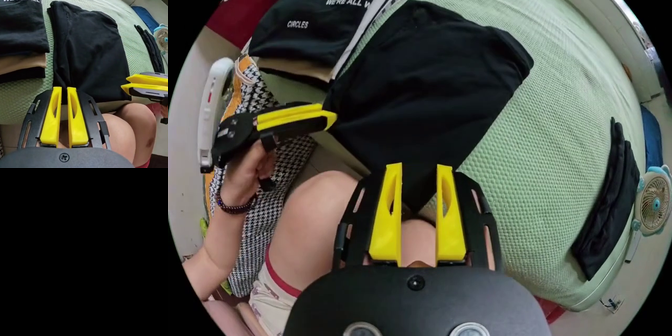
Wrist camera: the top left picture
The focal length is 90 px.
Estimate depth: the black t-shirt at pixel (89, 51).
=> The camera is 10.5in from the black t-shirt at pixel (89, 51).
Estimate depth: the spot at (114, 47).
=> The camera is 13.2in from the spot at (114, 47).
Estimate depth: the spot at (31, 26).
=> The camera is 5.6in from the spot at (31, 26).
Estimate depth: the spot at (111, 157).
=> The camera is 1.8in from the spot at (111, 157).
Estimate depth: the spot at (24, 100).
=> The camera is 6.7in from the spot at (24, 100).
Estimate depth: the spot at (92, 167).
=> The camera is 1.5in from the spot at (92, 167).
